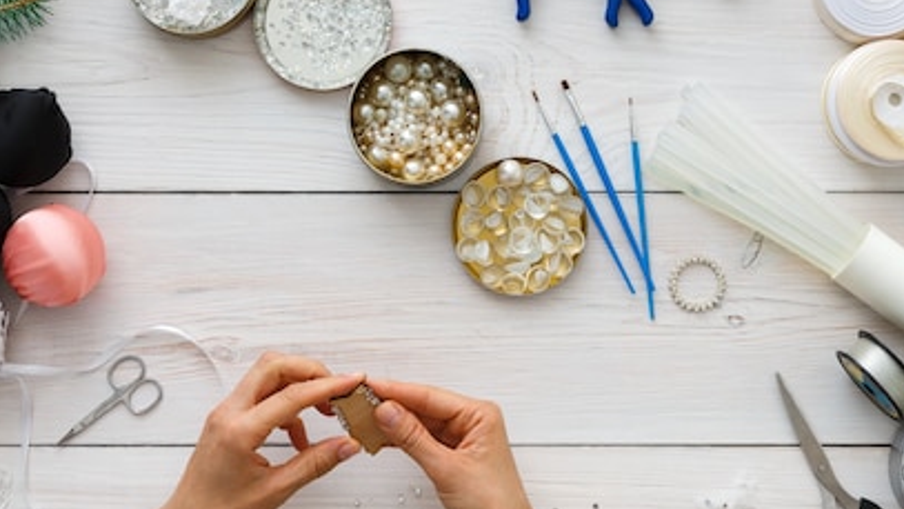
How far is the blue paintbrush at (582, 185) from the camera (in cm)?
126.8
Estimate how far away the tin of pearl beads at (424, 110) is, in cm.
124.2
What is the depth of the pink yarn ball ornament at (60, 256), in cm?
119.5
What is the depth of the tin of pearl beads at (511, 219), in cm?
125.4
